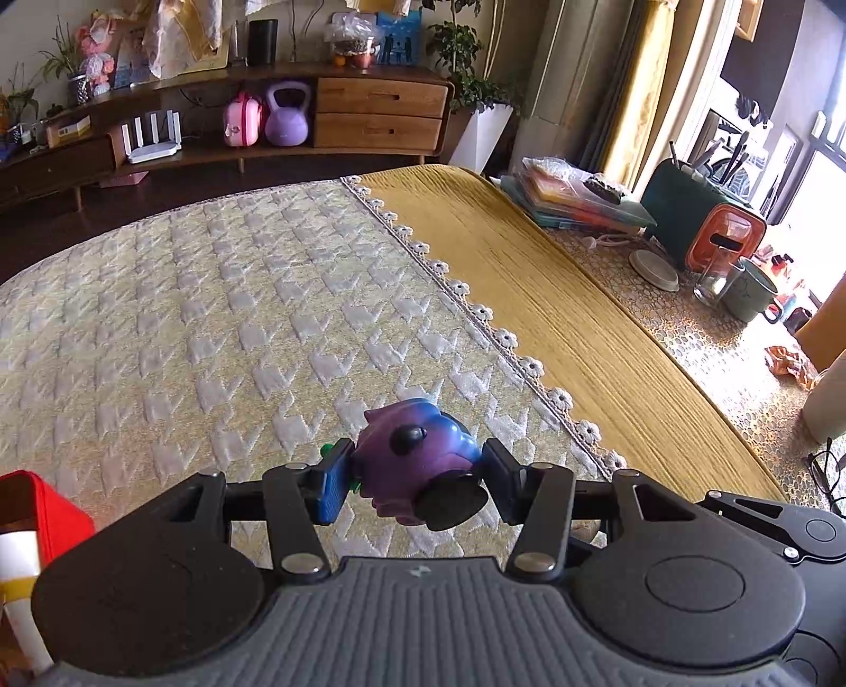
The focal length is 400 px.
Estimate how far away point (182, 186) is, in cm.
131.9
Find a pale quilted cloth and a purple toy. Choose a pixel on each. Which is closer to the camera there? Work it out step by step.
Pale quilted cloth: at (233, 332), depth: about 28.5 cm
Purple toy: at (415, 458), depth: about 12.0 cm
Compare the depths: 12.0 < 28.5
Answer: purple toy
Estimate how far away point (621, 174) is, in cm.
134.3
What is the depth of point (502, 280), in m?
0.38
